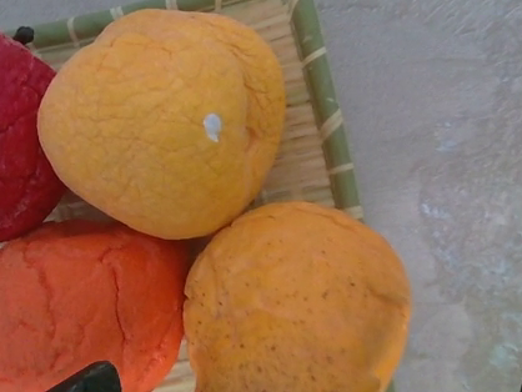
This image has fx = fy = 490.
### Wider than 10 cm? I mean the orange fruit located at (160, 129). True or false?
false

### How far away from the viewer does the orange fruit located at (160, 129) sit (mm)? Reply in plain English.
The orange fruit located at (160, 129) sits 109 mm from the camera.

